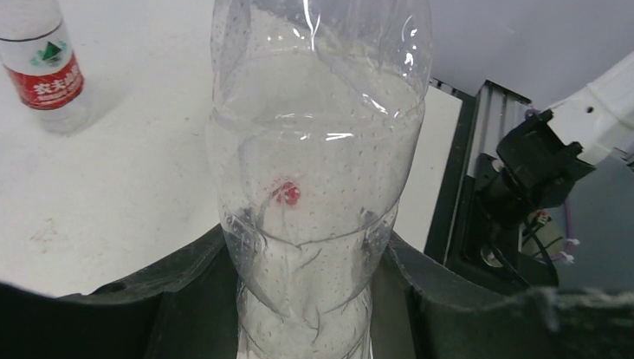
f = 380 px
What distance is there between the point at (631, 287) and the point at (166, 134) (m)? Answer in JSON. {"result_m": 0.633}
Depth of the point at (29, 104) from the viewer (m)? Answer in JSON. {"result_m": 0.382}
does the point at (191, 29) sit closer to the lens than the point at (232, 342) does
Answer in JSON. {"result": false}
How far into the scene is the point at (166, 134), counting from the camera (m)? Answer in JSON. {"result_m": 0.459}
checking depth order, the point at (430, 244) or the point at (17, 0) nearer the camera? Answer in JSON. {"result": "point at (17, 0)"}
